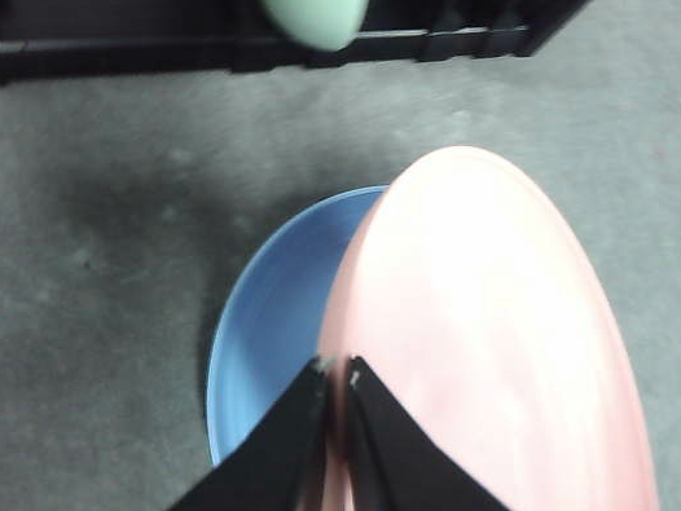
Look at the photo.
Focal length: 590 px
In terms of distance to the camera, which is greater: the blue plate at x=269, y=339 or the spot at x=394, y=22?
the spot at x=394, y=22
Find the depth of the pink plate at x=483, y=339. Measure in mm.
about 189 mm
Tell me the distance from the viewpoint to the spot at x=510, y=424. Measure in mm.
about 192 mm
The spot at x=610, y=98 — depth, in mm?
about 416 mm
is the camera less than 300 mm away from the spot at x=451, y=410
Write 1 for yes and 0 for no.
1
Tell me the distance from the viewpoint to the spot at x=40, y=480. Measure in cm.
about 22.9 cm
